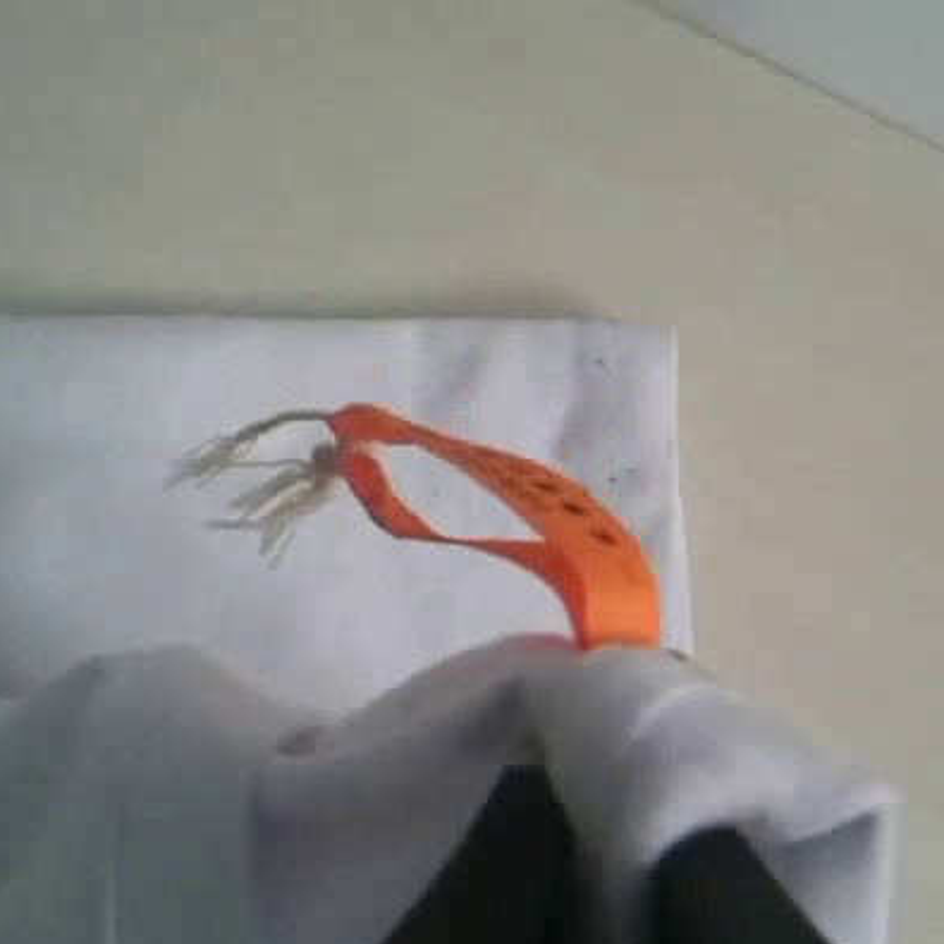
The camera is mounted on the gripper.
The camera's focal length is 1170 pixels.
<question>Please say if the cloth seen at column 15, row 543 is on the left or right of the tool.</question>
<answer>Left, that's it.</answer>
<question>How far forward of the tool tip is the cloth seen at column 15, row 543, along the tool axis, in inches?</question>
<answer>4.3 in along the approach axis.</answer>
